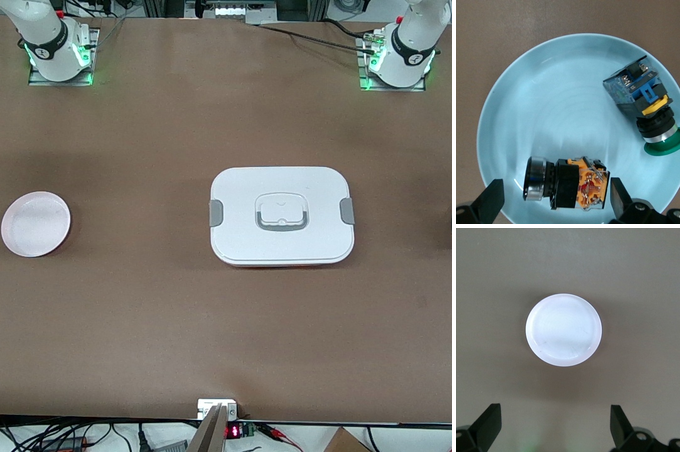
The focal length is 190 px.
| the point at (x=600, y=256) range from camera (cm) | 41.4 |
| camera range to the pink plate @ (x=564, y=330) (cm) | 47.0 |
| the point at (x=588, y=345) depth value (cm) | 48.1 |
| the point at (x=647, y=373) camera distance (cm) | 51.3 |
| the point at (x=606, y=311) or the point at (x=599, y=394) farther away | point at (x=599, y=394) |
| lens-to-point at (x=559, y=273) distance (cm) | 42.7 |
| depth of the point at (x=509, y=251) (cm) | 41.2 |
